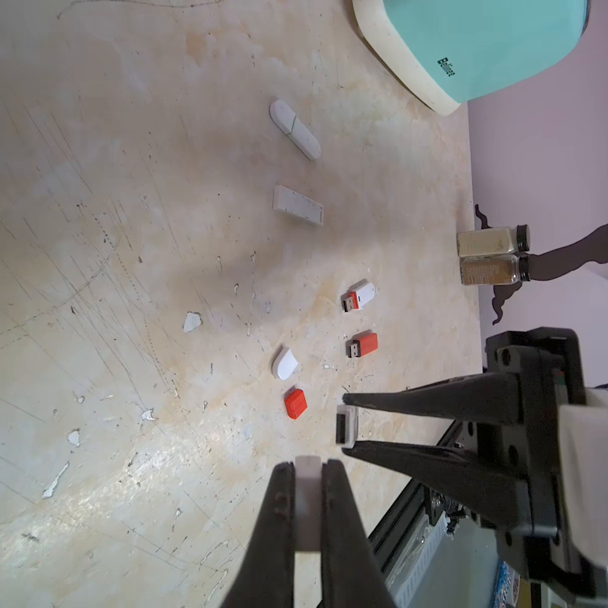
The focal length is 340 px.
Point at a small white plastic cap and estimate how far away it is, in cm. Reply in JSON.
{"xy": [287, 364], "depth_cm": 27.0}
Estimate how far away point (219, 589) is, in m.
0.227
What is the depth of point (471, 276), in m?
0.624
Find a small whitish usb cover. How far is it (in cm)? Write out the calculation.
Position in the image: (283, 117)
Opposite edges: (272, 103), (319, 156)
Size in the image = sqrt((319 - 272)^2 + (156 - 103)^2) = 71 px
Physical size ≈ 6.0 cm
Depth = focal length * physical size / size in the image = 340 * 6.0 / 71 = 28.7 cm
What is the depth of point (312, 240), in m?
0.305
